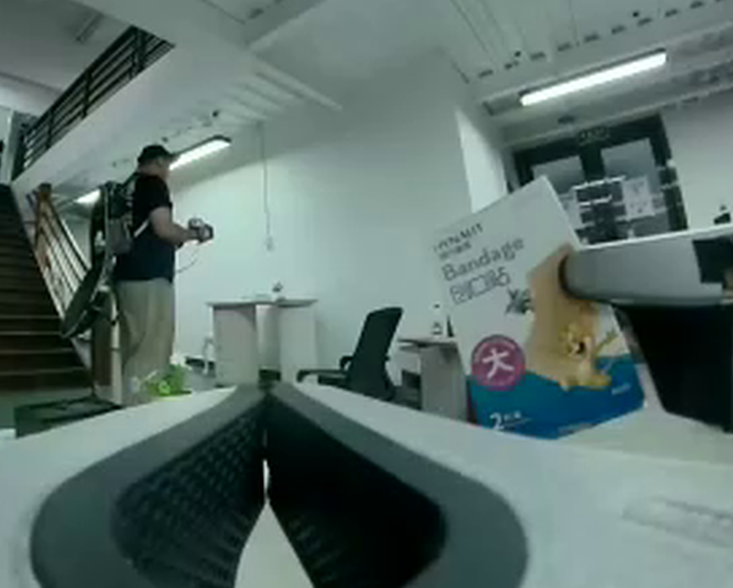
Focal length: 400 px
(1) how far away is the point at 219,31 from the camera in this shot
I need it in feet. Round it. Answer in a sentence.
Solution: The camera sees the point at 219,31 at a depth of 7 feet.
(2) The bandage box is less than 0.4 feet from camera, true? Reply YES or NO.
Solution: NO
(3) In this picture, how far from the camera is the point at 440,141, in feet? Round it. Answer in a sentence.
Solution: The z-distance from the camera to the point at 440,141 is 10 feet.
